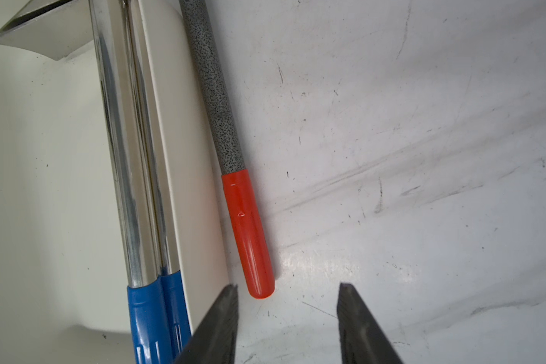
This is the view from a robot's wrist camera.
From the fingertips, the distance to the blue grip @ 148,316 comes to 17.8cm.
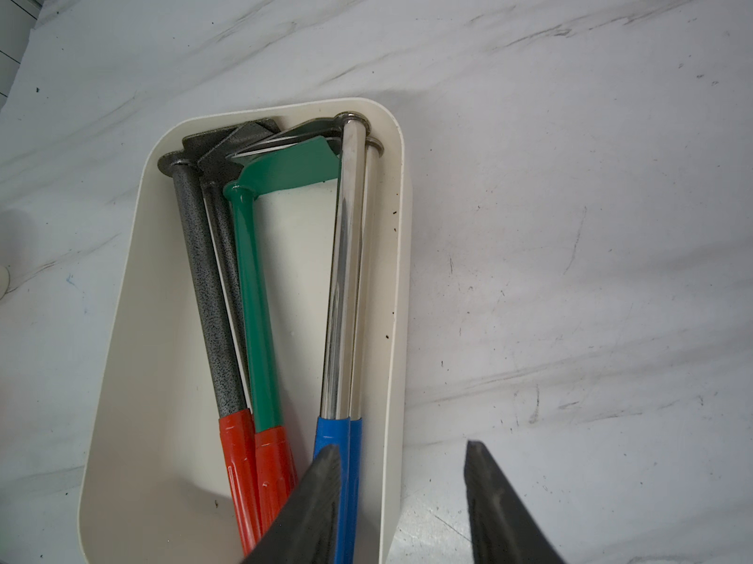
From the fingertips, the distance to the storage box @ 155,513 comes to 33.7cm.
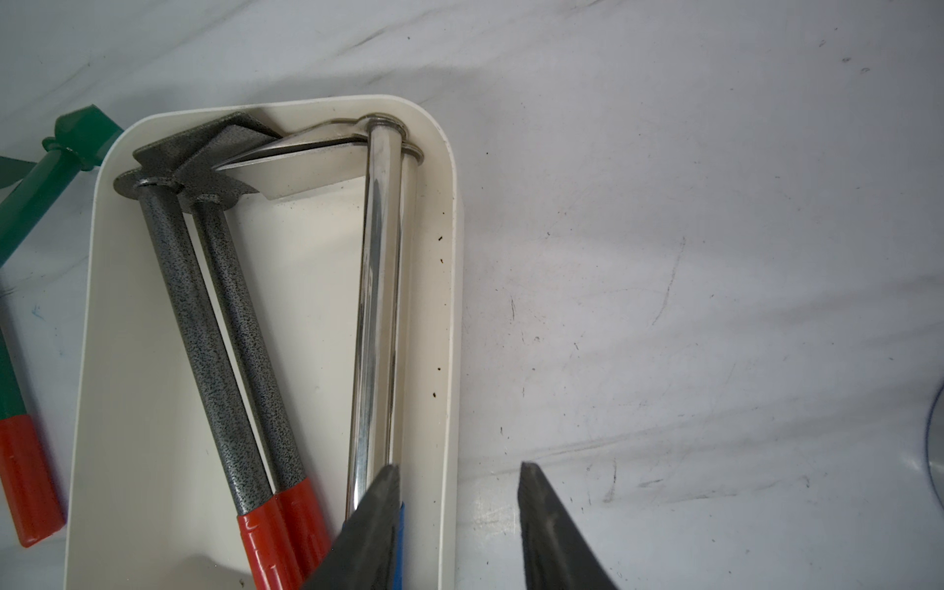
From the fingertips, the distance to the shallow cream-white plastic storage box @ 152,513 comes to 31.7cm.
